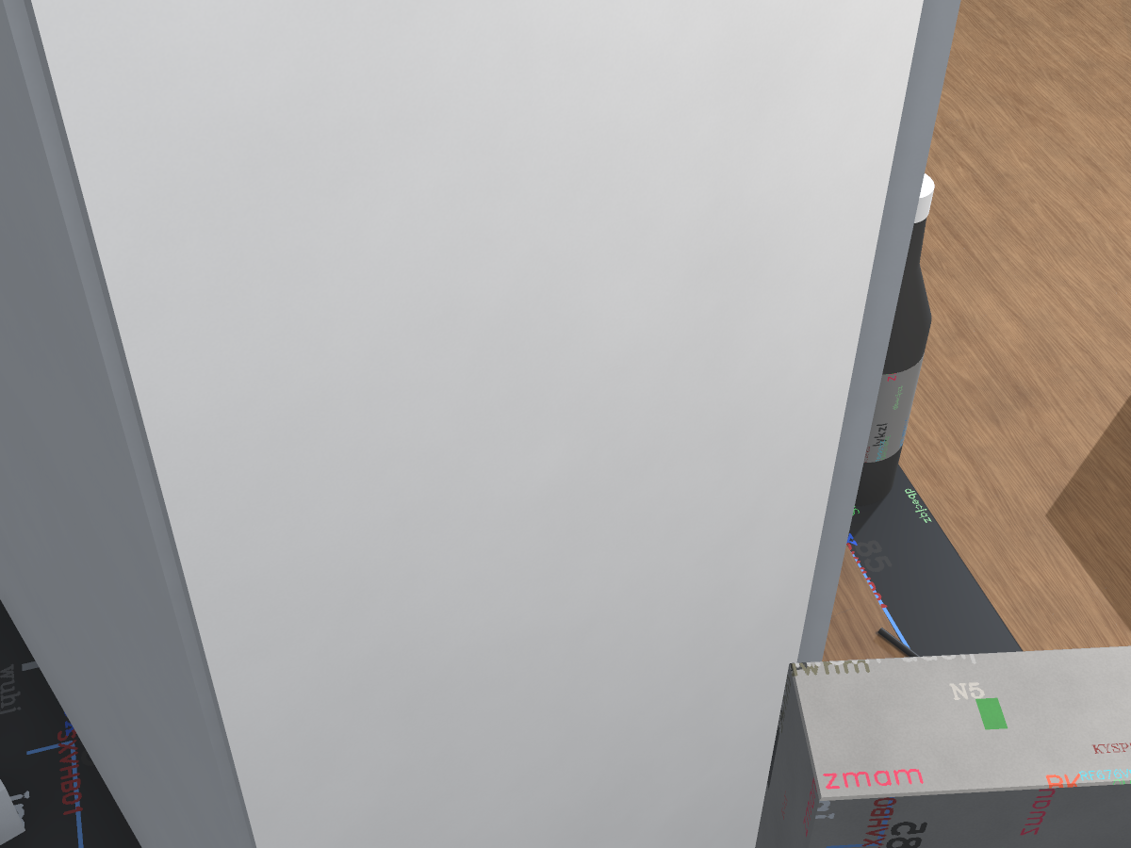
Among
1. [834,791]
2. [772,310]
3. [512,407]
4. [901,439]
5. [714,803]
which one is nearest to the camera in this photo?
[512,407]

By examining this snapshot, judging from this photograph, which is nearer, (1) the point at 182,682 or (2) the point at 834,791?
(1) the point at 182,682

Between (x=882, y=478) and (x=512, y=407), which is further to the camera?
(x=882, y=478)

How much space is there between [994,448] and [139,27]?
5.621ft

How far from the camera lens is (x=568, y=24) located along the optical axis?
331 millimetres

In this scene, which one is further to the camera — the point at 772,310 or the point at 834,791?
the point at 834,791

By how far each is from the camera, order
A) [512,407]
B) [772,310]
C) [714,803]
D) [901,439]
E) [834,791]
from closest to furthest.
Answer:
[512,407]
[772,310]
[834,791]
[714,803]
[901,439]

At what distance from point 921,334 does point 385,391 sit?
563 mm

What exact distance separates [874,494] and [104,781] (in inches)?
19.63

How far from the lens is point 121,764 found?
2.217 ft

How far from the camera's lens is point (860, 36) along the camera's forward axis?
0.396 meters

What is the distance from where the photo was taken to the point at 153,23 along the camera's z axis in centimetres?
27.0

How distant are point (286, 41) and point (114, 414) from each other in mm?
95

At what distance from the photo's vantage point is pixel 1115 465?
1841mm

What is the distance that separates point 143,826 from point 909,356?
19.60 inches

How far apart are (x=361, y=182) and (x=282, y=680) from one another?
0.155 metres

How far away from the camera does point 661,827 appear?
24.66 inches

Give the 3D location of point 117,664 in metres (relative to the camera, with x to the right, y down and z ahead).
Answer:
(-0.160, 0.086, 0.525)

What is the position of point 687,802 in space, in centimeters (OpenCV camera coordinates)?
(5.2, 16.2, 62.7)

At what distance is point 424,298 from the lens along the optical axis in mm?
354

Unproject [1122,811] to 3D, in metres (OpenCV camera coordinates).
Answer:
(0.187, 0.130, 0.493)

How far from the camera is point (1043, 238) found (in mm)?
2181

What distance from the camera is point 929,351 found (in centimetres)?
199.5
